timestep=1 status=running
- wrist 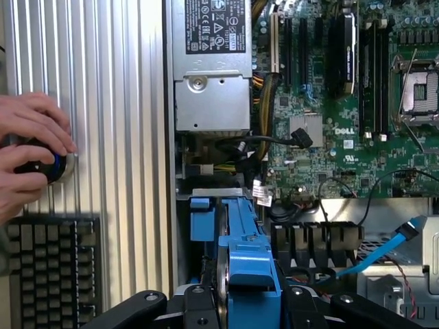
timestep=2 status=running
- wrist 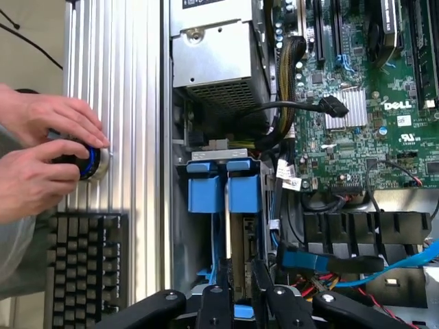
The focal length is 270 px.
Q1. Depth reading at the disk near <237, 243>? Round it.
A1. Seen from the camera, the disk near <237, 243> lies at a depth of 20 cm.

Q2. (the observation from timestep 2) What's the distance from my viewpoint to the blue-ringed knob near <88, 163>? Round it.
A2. The blue-ringed knob near <88, 163> appears at a camera distance of 39 cm.

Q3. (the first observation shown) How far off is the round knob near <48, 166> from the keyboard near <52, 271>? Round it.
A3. A string stretched from the keyboard near <52, 271> to the round knob near <48, 166> would measure 15 cm.

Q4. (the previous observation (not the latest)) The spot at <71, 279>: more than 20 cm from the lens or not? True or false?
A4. true

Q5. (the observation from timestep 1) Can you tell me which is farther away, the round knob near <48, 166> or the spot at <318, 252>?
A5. Of the round knob near <48, 166> and the spot at <318, 252>, the one sitting further away is the round knob near <48, 166>.

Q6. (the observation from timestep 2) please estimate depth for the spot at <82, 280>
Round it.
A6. From where the picture was taken, the spot at <82, 280> is about 37 cm away.

